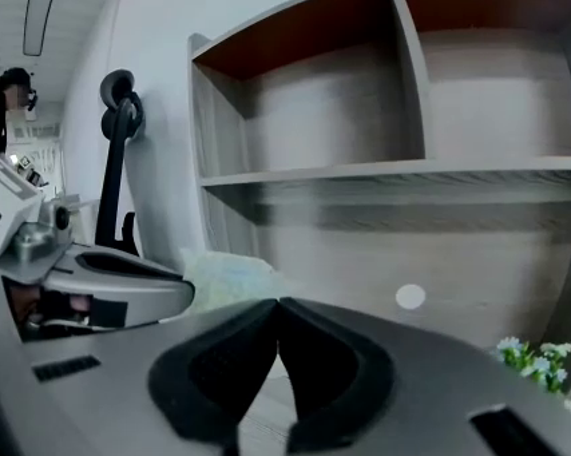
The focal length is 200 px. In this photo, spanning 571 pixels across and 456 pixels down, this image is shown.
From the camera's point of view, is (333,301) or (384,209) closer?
(384,209)

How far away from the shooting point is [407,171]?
0.163m

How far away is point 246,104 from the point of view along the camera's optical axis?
0.360 metres

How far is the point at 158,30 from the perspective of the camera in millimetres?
430

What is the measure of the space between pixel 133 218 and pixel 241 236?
1.621 ft

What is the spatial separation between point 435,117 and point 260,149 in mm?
306

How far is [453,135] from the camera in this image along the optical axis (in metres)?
0.221

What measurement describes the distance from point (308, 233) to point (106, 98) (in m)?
0.612

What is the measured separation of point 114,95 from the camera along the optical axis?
41.8 centimetres

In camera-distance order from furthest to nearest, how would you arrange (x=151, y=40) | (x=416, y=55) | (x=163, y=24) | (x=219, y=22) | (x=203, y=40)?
(x=151, y=40)
(x=163, y=24)
(x=219, y=22)
(x=203, y=40)
(x=416, y=55)

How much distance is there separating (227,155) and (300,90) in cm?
17.7

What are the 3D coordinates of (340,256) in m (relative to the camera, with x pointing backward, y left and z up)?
(-0.359, -0.098, -0.051)

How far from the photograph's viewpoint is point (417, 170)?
158mm

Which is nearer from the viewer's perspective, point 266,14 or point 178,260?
point 266,14

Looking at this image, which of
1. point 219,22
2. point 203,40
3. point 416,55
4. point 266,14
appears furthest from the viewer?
point 219,22

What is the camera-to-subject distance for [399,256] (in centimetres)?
30.9

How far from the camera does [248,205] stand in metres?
0.405

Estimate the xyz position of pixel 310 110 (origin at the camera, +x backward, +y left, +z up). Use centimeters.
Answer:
(-30.8, -4.6, 19.9)

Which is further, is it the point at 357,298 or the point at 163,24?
the point at 163,24

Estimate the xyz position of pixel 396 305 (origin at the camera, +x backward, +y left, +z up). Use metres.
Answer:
(-0.331, -0.195, -0.140)

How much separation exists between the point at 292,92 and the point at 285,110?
3.4 centimetres

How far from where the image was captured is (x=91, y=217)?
86.5 centimetres

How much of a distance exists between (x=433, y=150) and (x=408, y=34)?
0.370 ft
